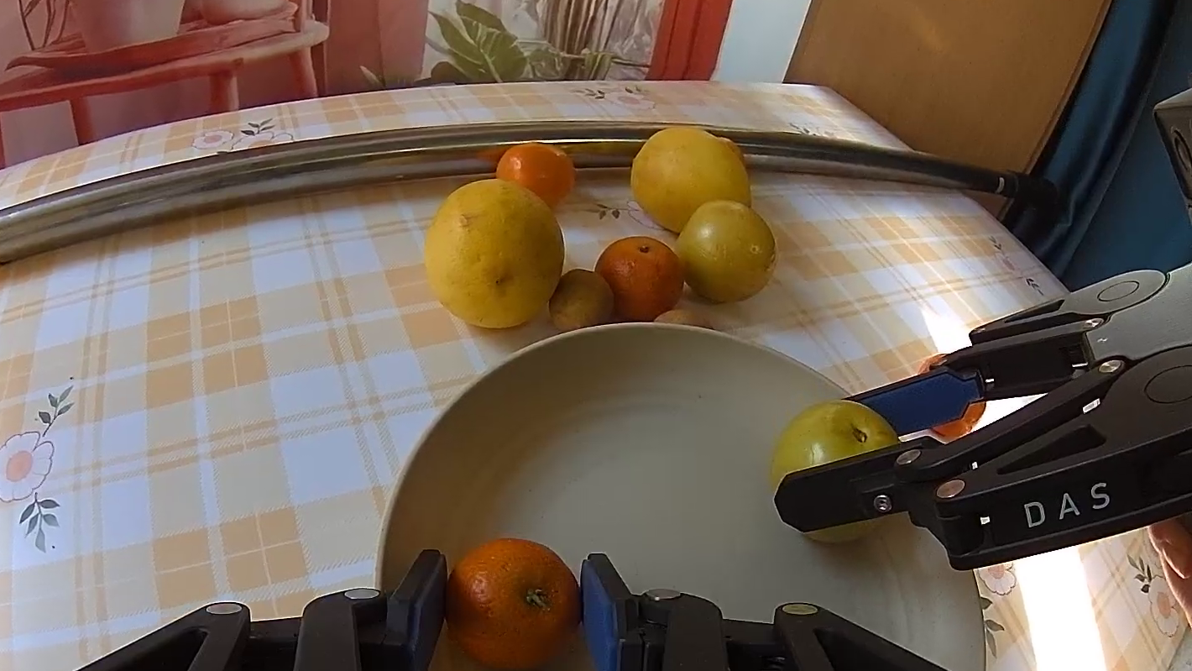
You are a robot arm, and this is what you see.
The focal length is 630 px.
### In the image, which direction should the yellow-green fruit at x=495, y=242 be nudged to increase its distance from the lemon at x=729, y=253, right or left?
Left

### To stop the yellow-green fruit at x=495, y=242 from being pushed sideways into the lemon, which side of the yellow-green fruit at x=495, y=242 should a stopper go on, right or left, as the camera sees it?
Right

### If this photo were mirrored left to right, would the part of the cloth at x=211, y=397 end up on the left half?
No

